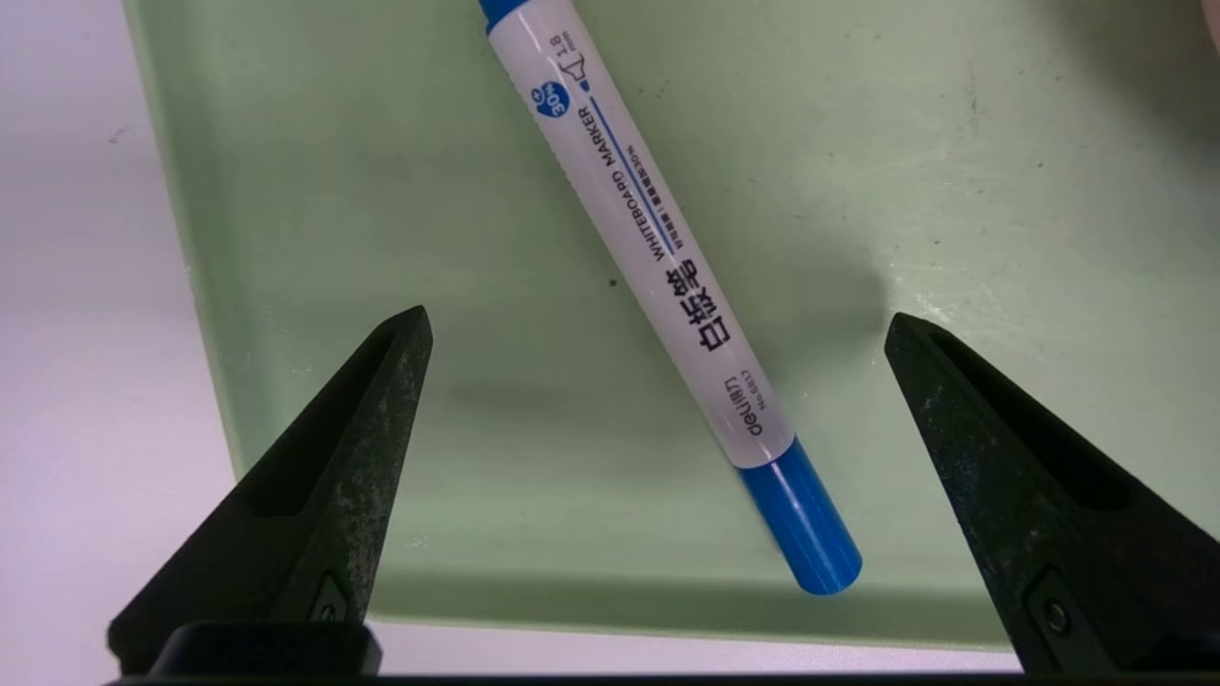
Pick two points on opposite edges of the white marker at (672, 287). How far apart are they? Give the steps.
Real size ≈ 1.5 cm
Opposite edges: (641, 306), (708, 268)
Size in pixels = √((708 − 641)² + (306 − 268)²) = 77 px
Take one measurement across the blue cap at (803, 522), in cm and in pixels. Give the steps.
Real size ≈ 1.5 cm
Opposite edges: (774, 538), (833, 506)
Size in pixels = √((833 − 774)² + (538 − 506)²) = 67 px
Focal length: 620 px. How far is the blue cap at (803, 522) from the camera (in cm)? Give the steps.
Depth = focal length × real size / size in pixels = 620 × 1.5 / 67 = 13.9 cm
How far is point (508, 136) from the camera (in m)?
0.13
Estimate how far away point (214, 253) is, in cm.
13.6
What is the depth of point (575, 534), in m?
0.16
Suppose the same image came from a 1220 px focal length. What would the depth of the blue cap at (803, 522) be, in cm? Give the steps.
Depth = focal length × real size / size in pixels = 1220 × 1.5 / 67 = 27.3 cm
